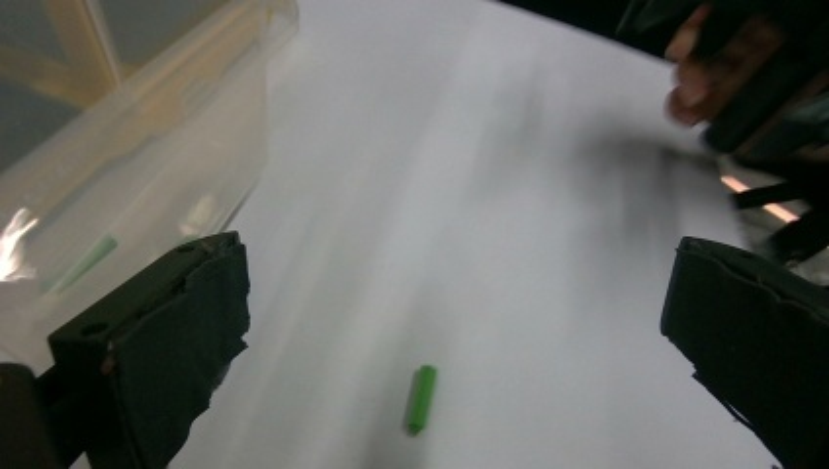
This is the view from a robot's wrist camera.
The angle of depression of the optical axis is 52 deg.
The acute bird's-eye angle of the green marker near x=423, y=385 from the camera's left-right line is 77 deg.
